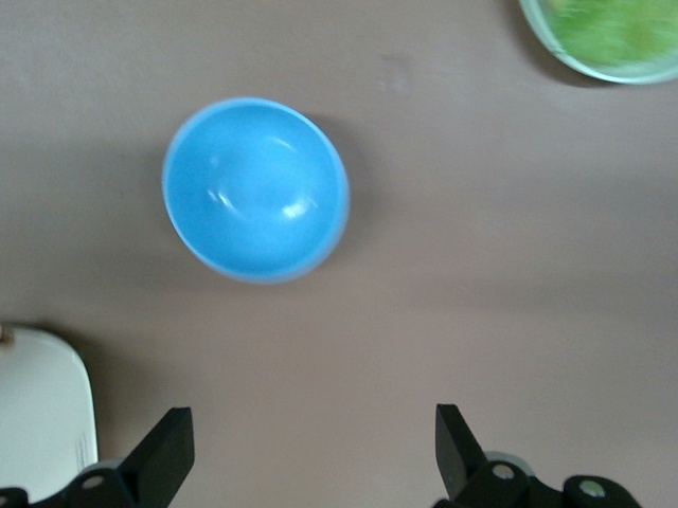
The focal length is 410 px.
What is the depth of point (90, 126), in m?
0.339
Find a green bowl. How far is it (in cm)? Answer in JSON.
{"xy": [658, 69], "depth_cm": 30.6}
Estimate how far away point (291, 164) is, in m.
0.342
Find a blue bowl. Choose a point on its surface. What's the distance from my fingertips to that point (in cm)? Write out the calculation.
Where the fingertips would meet: at (316, 413), depth ≈ 16.4 cm
Blue bowl: at (255, 184), depth ≈ 34.9 cm
Ahead = object depth − fingertip depth = 34.9 − 16.4 = 18.5 cm
Right of the fingertips ≈ -6.3 cm
Down from the fingertips ≈ -12.5 cm
Distance = √(ahead² + right² + down²) = √(18.5² + (-6.3)² + (-12.5)²) = 23.2 cm
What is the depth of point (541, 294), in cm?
39.3
